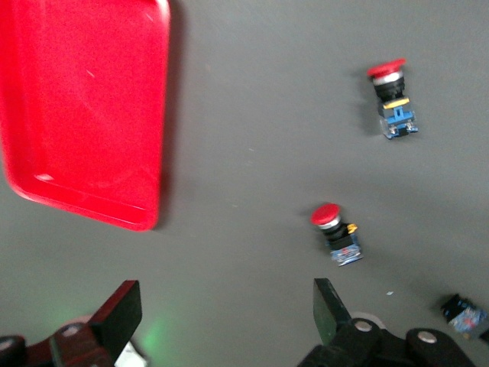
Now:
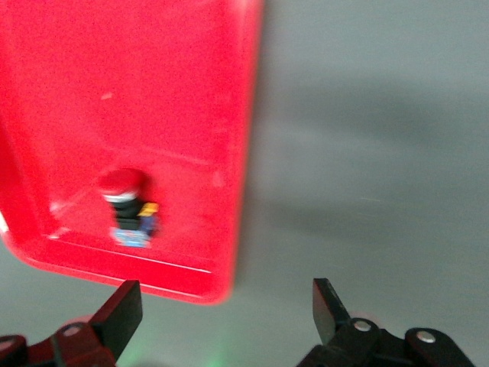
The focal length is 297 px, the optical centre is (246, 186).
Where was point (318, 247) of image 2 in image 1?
[217, 187]
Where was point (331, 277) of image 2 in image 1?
[228, 214]
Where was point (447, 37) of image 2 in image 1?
[272, 46]
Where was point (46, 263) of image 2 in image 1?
[31, 193]
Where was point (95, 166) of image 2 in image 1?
[78, 120]
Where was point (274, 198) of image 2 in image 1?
[187, 147]
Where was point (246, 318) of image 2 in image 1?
[171, 254]
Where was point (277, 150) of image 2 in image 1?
[188, 111]
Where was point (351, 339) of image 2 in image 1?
on the gripper
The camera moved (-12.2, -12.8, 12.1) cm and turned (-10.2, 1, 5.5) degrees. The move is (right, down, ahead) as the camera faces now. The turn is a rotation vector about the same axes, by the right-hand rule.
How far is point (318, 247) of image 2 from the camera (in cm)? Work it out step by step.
Match in image 1: (217, 187)
Lens distortion: small
With the camera's turn undone = (217, 187) rotated by (10.2, -1, -5.5) degrees = (209, 137)
Parallax in y = 137 − 247 = -110 px
Pixels from centre = 137 − 186 = -49 px
Depth = (focal length × move down − pixels from centre × move ahead) ÷ parallax = (297 × (-12.8) − (-49) × 12.1) ÷ (-110) = (-3801.6 − (-592.9)) ÷ (-110) = -3208.7 ÷ (-110) = 29.2 cm
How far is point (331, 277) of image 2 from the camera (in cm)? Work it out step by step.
Match in image 1: (228, 214)
Lens distortion: small
With the camera's turn undone = (228, 214) rotated by (10.2, -1, -5.5) degrees = (223, 163)
Parallax in y = 163 − 277 = -114 px
Pixels from centre = 163 − 186 = -23 px
Depth = (focal length × move down − pixels from centre × move ahead) ÷ parallax = (297 × (-12.8) − (-23) × 12.1) ÷ (-114) = (-3801.6 − (-278.3)) ÷ (-114) = -3523.3 ÷ (-114) = 30.9 cm
